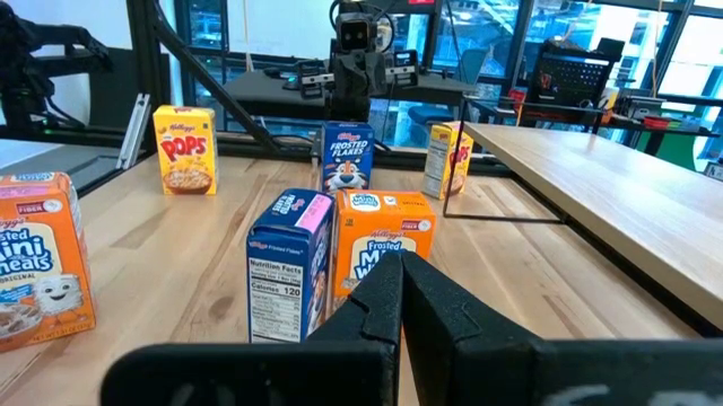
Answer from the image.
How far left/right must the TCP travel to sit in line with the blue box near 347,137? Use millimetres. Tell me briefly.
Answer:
Close to 42 millimeters to the left.
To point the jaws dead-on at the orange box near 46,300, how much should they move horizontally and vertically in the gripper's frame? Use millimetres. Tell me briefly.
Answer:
It's 251 millimeters to the left and 106 millimeters down.
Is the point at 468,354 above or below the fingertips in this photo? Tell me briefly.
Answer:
The point at 468,354 appears below the fingertips in the photo.
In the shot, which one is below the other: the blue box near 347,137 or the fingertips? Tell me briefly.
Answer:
The fingertips appear below the blue box near 347,137 in the shot.
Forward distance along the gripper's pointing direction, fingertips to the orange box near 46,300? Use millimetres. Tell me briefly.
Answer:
Approx. 131 millimeters.
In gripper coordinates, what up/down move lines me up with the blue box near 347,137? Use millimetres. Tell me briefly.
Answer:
Move 38 millimeters down.
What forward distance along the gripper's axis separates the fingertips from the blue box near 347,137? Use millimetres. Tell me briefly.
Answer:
Around 431 millimeters forward.
